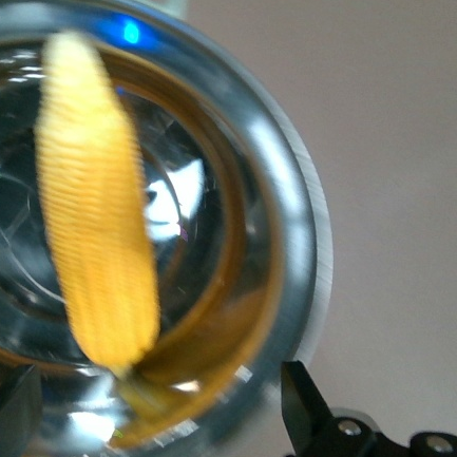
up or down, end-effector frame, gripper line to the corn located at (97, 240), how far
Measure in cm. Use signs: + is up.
3.9
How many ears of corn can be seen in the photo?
one
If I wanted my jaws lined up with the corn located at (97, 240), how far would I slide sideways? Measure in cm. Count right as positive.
-4.2
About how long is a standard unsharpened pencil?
A standard unsharpened pencil is about 19 centimetres long.
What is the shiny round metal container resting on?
a plain, light-coloured surface
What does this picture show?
A yellow ear of corn lies in a shiny metal bowl on a plain pale surface, with parts of a black gripper at the bottom edge.
